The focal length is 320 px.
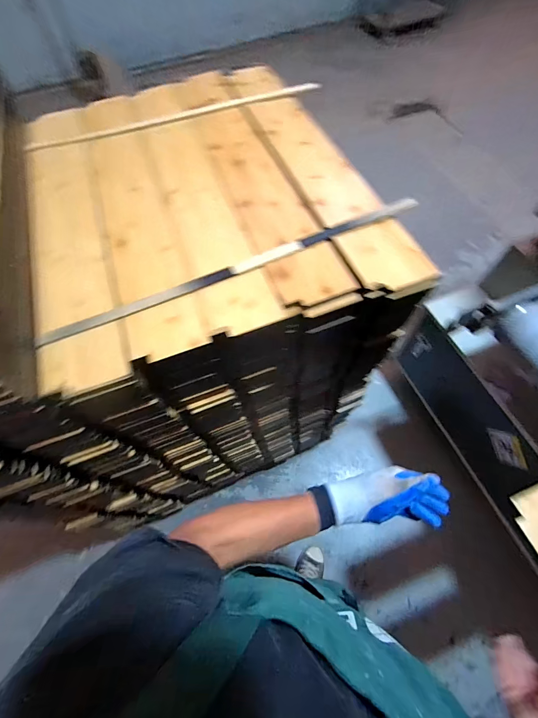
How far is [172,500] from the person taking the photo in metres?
1.16

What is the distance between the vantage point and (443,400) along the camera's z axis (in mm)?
1320

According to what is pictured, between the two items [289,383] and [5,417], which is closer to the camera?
[5,417]

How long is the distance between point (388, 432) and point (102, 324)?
1.56 m

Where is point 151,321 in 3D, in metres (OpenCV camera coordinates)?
(-0.171, -0.055, 0.466)

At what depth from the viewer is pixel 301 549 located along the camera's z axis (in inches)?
50.33

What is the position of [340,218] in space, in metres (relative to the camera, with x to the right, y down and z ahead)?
(0.119, -0.232, 0.529)

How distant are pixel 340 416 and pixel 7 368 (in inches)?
39.76

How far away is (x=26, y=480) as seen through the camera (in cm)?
54.9

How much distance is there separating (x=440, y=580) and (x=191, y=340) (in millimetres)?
1380

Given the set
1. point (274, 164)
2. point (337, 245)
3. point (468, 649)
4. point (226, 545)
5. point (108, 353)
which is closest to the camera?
point (226, 545)

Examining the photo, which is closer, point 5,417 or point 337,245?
point 5,417

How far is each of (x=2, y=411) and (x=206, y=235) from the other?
0.38 m

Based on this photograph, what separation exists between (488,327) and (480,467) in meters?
0.68

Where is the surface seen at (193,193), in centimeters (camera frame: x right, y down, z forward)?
(-14.3, -31.0, 60.1)

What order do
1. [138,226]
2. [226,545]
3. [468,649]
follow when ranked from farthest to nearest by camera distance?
[468,649] → [138,226] → [226,545]

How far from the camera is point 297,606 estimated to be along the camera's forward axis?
0.884 feet

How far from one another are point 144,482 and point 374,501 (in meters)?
0.66

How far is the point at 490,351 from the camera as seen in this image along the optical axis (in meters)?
1.21

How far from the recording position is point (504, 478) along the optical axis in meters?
1.09

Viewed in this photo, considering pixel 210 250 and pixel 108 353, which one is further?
pixel 210 250

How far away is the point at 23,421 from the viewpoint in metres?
0.41

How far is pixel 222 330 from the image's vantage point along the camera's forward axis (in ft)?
1.48
